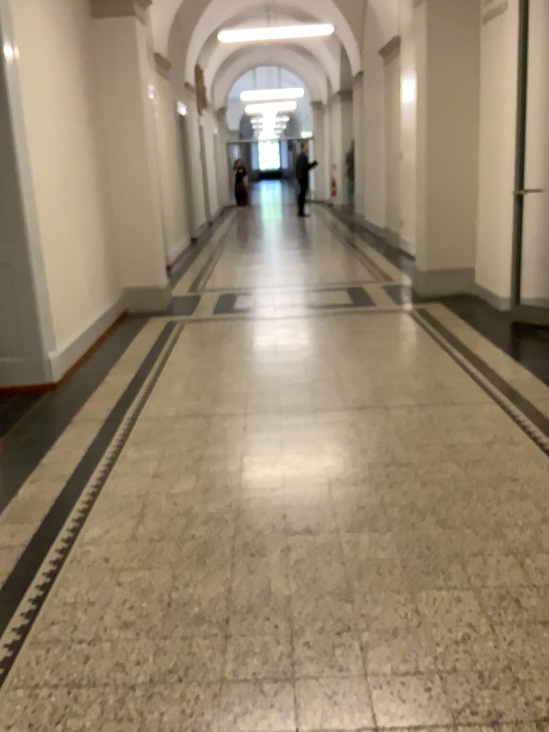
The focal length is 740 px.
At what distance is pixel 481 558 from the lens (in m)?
2.62

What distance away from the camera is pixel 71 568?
2.67 metres

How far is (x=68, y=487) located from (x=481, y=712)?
6.77ft

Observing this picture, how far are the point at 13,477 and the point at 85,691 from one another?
1.66 metres

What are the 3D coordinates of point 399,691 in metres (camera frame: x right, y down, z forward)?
(0.33, 0.87, 2.00)

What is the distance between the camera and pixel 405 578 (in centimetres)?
251

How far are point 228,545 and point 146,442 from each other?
3.90 ft

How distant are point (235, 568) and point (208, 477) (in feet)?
2.71

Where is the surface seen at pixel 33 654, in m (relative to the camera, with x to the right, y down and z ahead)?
(-0.72, 0.86, 2.21)

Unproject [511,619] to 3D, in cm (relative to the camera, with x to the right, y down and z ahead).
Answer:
(72, 77, 228)

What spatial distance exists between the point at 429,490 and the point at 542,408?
1227 mm

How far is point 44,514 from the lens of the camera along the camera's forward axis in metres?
3.09

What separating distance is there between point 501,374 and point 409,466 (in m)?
1.57

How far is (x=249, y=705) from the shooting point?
197 cm

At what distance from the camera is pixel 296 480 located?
3.32 metres

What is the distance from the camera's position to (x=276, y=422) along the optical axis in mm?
4041

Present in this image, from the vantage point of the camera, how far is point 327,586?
249 centimetres

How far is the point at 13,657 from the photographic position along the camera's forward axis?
7.21 ft

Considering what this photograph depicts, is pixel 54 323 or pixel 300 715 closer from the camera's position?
pixel 300 715
